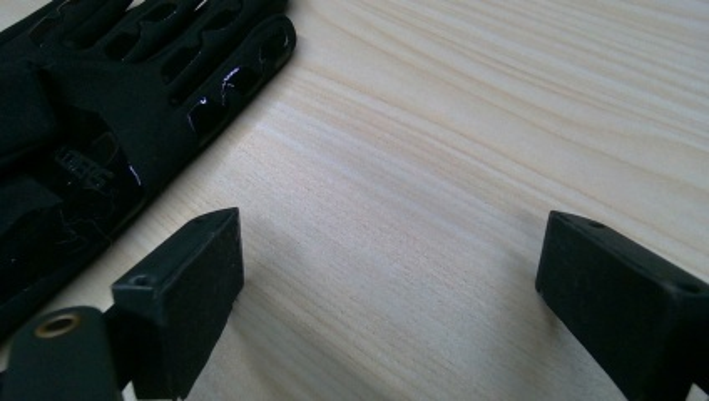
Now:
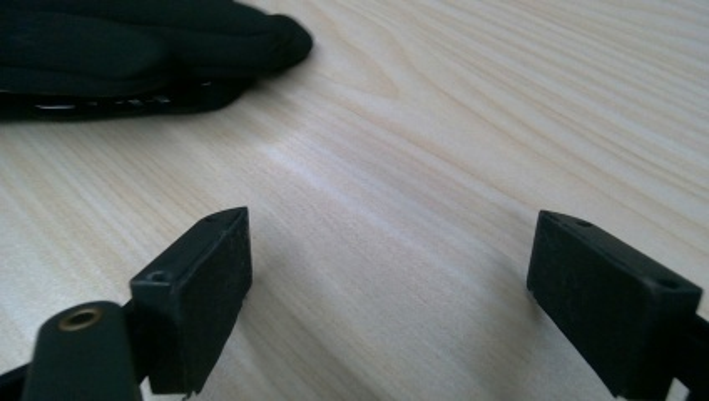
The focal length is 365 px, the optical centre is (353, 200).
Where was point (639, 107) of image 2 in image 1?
[516, 29]
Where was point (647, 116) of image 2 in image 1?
[523, 35]
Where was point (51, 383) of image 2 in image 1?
on the gripper
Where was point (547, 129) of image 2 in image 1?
[432, 51]
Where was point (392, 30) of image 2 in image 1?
out of view
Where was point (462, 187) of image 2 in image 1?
[351, 101]
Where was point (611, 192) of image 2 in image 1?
[484, 96]
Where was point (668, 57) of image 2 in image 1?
out of view
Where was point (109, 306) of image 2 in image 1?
on the gripper
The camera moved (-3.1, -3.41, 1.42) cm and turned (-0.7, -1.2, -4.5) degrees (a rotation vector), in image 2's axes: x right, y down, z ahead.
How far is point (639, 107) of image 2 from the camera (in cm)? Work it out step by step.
Same point in image 1: (516, 29)
Lens distortion: small
Corrected for the turn = (516, 29) rotated by (0.7, 1.2, 4.5) degrees = (540, 36)
Parallax in x = 540 - 639 = -99 px
Pixels from centre = 540 - 353 = 187 px
Depth = (focal length * move right - pixels from centre * move ahead) / parallax = (365 * (-3.1) - 187 * 1.42) / (-99) = (-1131.5 - 265.54) / (-99) = -1397.04 / (-99) = 14.1 cm
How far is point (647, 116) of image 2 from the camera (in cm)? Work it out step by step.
Same point in image 1: (523, 35)
Lens distortion: small
Corrected for the turn = (523, 35) rotated by (0.7, 1.2, 4.5) degrees = (546, 42)
Parallax in x = 546 - 647 = -101 px
Pixels from centre = 546 - 353 = 193 px
Depth = (focal length * move right - pixels from centre * move ahead) / parallax = (365 * (-3.1) - 193 * 1.42) / (-101) = (-1131.5 - 274.06) / (-101) = -1405.56 / (-101) = 13.9 cm
